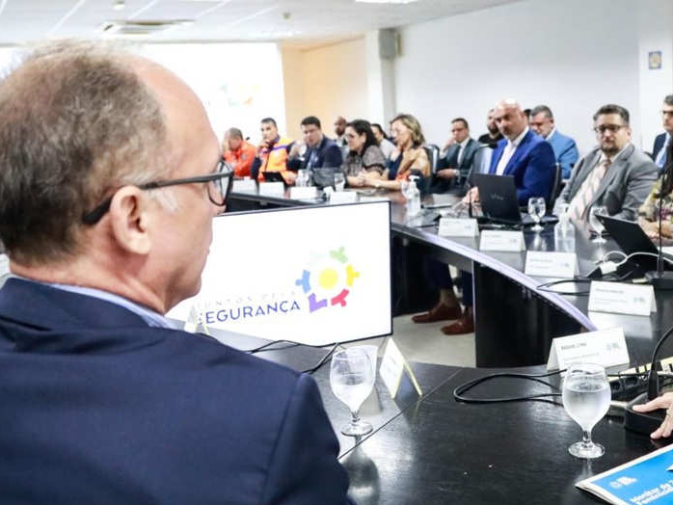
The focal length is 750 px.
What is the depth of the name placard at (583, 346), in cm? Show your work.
Opposite edges: (548, 360), (627, 349)
Physical size: about 16.6 cm
Apparent size = sqrt((627 - 548)^2 + (360 - 349)^2) = 80 px
Distance = focal length * physical size / apparent size = 750 * 16.6 / 80 = 155.6 cm
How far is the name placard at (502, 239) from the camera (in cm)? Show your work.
Opposite edges: (479, 240), (524, 242)
Physical size: about 19.3 cm
Apparent size = sqrt((524 - 479)^2 + (242 - 240)^2) = 45 px
Distance = focal length * physical size / apparent size = 750 * 19.3 / 45 = 321.7 cm
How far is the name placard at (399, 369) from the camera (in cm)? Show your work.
Opposite edges: (390, 337), (421, 396)
Physical size: about 13.1 cm
Apparent size = sqrt((421 - 390)^2 + (396 - 337)^2) = 67 px
Distance = focal length * physical size / apparent size = 750 * 13.1 / 67 = 146.6 cm
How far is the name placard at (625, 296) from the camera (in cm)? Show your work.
Opposite edges: (588, 296), (655, 301)
Physical size: about 18.4 cm
Apparent size = sqrt((655 - 588)^2 + (301 - 296)^2) = 67 px
Distance = focal length * physical size / apparent size = 750 * 18.4 / 67 = 206.0 cm
